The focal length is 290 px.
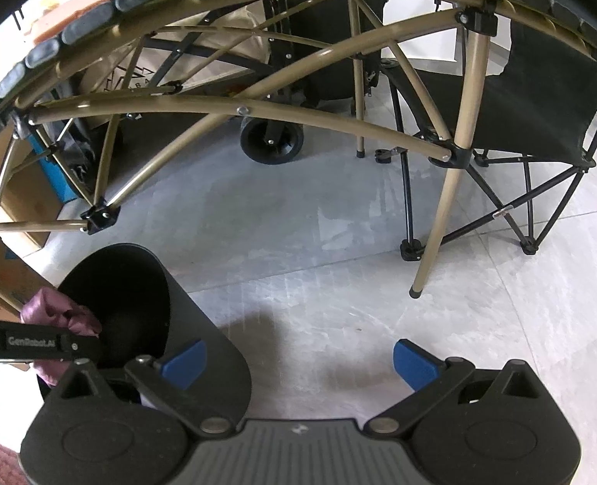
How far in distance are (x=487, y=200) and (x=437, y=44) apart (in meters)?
0.962

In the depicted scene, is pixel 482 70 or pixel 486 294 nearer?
pixel 482 70

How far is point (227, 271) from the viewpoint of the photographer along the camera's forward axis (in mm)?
578

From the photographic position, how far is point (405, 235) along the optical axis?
57.1 cm

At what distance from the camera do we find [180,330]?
22.6 cm

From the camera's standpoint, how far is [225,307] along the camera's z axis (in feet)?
1.727

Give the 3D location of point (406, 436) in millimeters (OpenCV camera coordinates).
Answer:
(25, 43, 51)

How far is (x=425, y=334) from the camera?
44.0 centimetres

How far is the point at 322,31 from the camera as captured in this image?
1.922 feet

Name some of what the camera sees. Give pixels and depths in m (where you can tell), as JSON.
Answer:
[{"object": "black wheel", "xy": [271, 142], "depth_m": 0.701}, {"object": "folding chair", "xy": [532, 122]}]

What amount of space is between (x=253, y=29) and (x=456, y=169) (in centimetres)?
46.0

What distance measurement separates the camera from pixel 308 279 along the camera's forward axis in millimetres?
539

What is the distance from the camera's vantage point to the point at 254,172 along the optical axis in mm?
761

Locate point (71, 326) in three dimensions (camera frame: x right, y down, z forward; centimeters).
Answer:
(-16.4, 5.4, 15.2)

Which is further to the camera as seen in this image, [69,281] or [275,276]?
[275,276]

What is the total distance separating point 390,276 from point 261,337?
264 mm

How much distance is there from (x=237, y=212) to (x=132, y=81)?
47.7 cm

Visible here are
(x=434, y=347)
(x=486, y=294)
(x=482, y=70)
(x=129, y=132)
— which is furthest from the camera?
(x=129, y=132)
